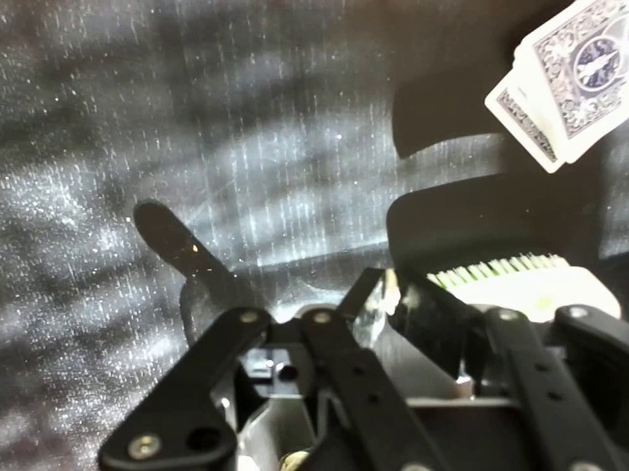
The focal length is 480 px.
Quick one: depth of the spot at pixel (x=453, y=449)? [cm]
8.5 cm.
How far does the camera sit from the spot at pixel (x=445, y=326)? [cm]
14.5 cm.
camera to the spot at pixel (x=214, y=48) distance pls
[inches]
8.4 in.
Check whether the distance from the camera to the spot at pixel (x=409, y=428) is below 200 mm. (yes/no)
Yes.
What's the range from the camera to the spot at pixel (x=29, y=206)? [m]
0.229 m.
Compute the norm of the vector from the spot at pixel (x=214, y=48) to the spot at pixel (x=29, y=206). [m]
0.117 m.
